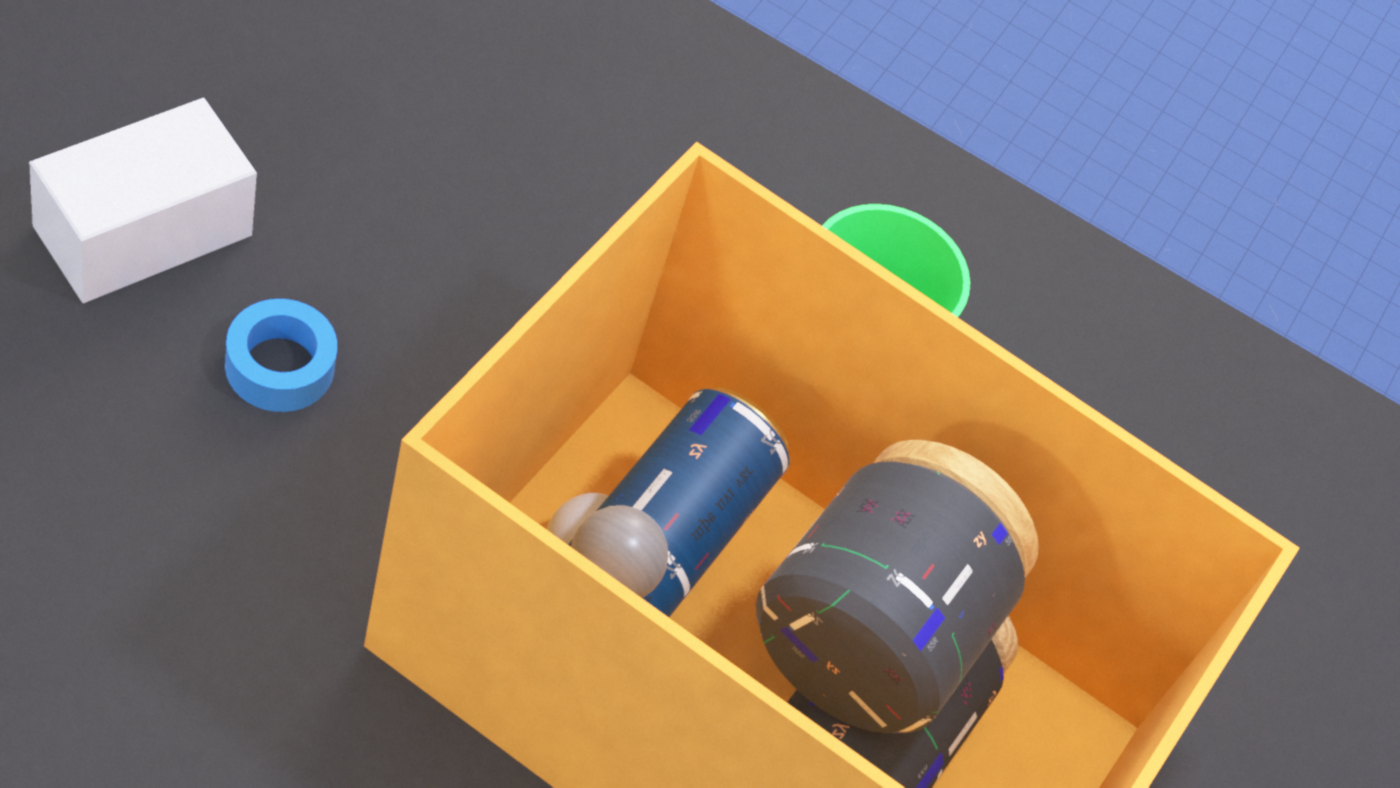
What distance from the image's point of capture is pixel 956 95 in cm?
216.5

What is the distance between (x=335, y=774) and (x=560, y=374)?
0.194m

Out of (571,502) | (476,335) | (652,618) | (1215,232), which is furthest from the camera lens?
(1215,232)

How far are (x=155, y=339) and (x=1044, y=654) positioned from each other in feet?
1.430

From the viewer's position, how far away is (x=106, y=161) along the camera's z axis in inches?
42.58

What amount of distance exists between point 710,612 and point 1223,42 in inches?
54.15

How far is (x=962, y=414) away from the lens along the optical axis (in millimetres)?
1008

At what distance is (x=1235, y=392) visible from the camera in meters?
1.207

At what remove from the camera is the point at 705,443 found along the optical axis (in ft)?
3.310

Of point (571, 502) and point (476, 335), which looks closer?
point (571, 502)

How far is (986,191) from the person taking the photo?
1248 mm

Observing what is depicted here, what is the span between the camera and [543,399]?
1019 mm

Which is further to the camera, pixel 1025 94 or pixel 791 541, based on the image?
pixel 1025 94

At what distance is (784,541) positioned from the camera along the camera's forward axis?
1.099 metres

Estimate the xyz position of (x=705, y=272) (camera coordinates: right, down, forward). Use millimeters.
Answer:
(2, -54, 1048)

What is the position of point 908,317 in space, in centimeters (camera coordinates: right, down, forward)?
(8.7, -3.2, 98.8)

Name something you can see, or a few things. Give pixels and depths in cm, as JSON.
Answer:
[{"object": "jar", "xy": [898, 586], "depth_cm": 91.6}, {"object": "block", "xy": [142, 199], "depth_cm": 107.4}]

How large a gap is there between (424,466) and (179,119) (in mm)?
295
